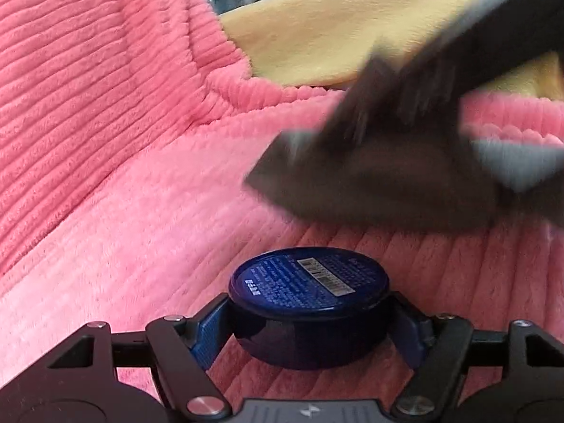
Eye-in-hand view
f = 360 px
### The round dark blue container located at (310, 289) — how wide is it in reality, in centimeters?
5.6

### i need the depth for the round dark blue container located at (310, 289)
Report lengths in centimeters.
12.4

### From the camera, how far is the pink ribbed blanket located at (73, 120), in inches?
12.3

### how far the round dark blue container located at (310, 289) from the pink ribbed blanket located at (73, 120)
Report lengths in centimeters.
34.7

